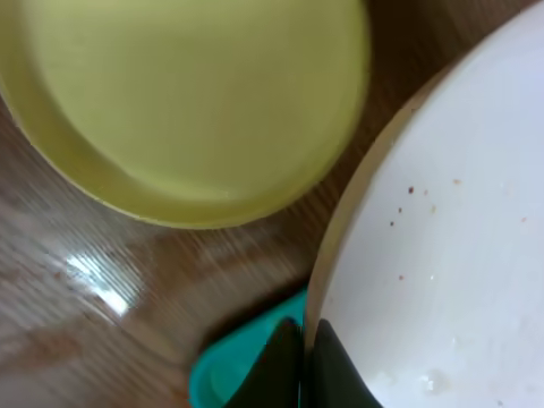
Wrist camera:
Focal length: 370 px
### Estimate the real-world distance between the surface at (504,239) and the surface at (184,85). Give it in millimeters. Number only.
177

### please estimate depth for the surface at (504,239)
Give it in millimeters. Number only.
118

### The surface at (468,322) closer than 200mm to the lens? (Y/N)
Y

